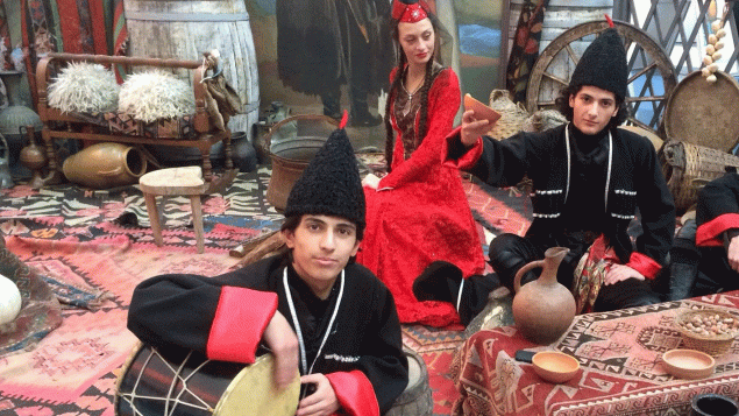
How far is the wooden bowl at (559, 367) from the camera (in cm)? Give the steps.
Edges: (532, 367), (580, 367)
Actual span ≈ 16.3 cm
Apparent span = 580 - 532 = 48 px
Focal length ≈ 760 px
Depth = focal length · actual span / apparent span = 760 · 16.3 / 48 = 258.1 cm
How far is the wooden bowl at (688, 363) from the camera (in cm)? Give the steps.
Edges: (661, 360), (715, 366)
Actual span ≈ 19.0 cm
Apparent span = √((715 - 661)² + (366 - 360)²) = 54 px
Depth = focal length · actual span / apparent span = 760 · 19.0 / 54 = 267.4 cm
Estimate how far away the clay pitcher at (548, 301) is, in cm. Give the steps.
Edges: (548, 249), (547, 344)
Actual span ≈ 34.7 cm
Apparent span = √((548 - 547)² + (344 - 249)²) = 95 px
Depth = focal length · actual span / apparent span = 760 · 34.7 / 95 = 277.6 cm
